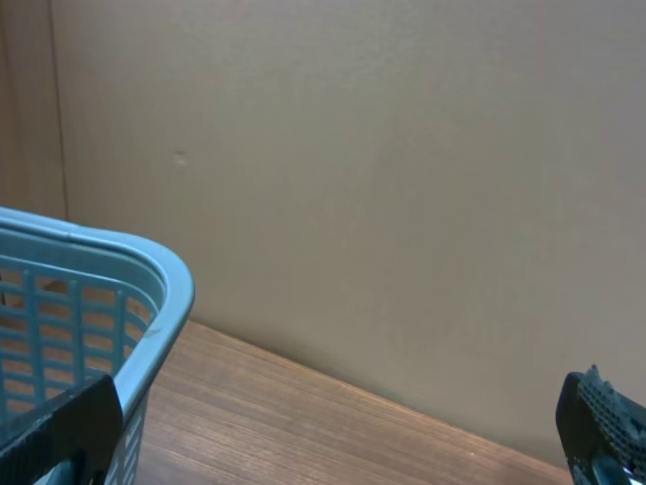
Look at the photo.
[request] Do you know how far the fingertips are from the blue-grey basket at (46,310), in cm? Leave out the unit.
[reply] 34.4
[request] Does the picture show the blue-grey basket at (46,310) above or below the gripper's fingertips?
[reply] above
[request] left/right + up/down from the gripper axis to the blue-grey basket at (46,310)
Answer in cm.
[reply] 23.6 to the left, 12.8 down
